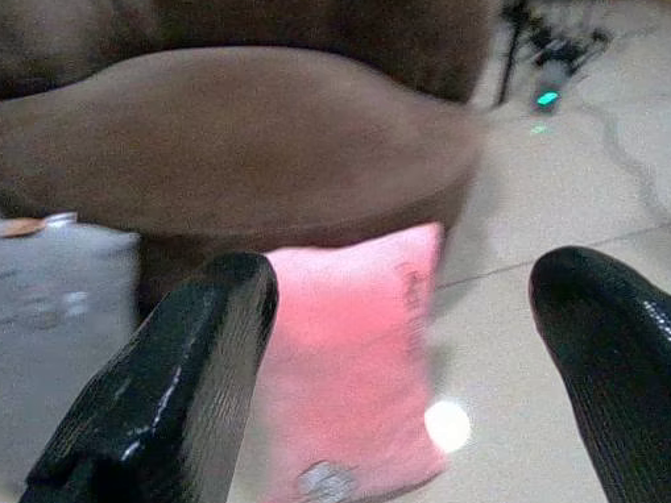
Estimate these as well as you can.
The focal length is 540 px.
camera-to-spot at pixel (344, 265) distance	68.0 cm
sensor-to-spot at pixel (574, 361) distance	8.9 cm
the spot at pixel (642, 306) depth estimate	7.3 cm
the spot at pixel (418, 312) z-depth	70.0 cm
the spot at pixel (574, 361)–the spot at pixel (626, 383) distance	1.6 cm
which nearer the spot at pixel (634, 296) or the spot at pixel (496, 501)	The spot at pixel (634, 296)
